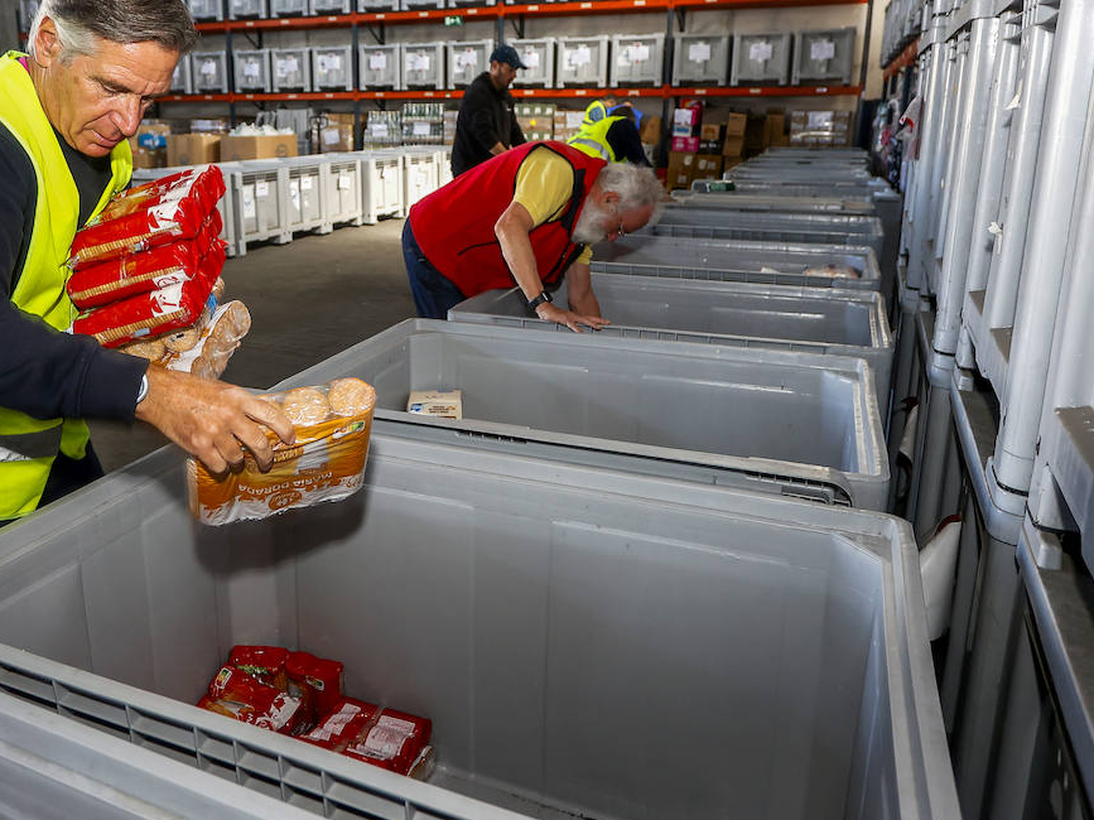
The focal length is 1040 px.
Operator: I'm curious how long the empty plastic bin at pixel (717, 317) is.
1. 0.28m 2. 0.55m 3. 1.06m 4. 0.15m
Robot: 3. 1.06m
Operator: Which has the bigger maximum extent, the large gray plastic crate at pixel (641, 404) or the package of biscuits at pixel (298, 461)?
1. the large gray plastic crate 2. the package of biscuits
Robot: 1. the large gray plastic crate
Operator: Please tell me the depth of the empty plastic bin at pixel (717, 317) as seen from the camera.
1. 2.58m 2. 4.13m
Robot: 1. 2.58m
